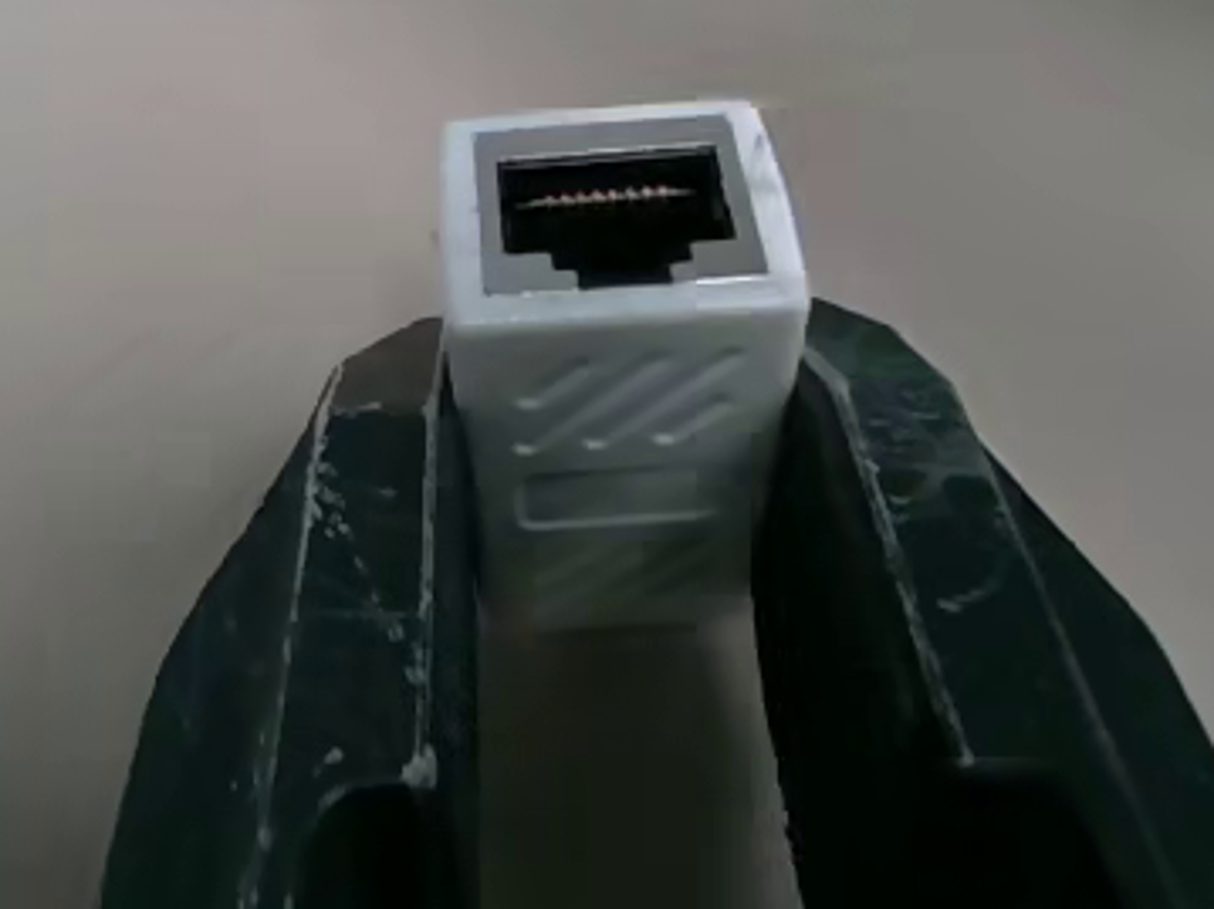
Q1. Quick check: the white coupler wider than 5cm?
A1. Nope.

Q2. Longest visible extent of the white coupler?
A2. 3.4cm.

